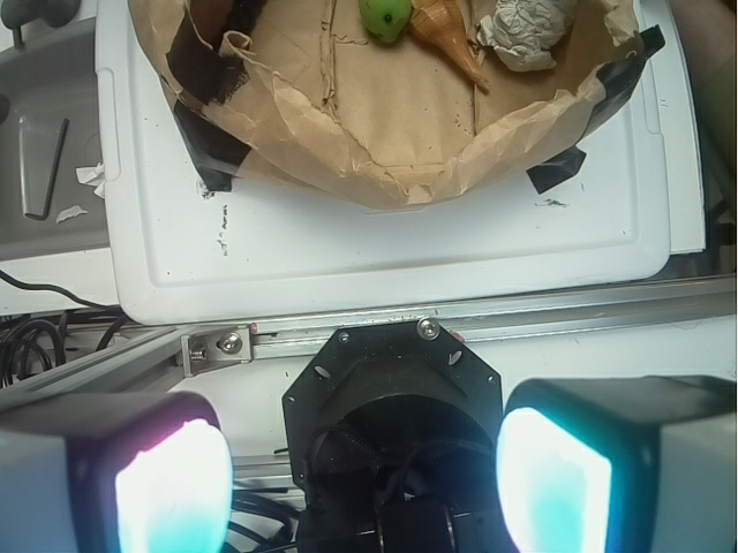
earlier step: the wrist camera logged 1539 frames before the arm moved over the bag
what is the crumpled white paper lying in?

it's in the open brown paper bag.

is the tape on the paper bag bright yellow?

no, it's black

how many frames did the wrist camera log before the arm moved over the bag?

it logged 1539 frames before the arm moved.

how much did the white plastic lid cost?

i can't tell the price of the lid from a photo.

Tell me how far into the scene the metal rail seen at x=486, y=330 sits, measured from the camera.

Roughly 28.8 cm

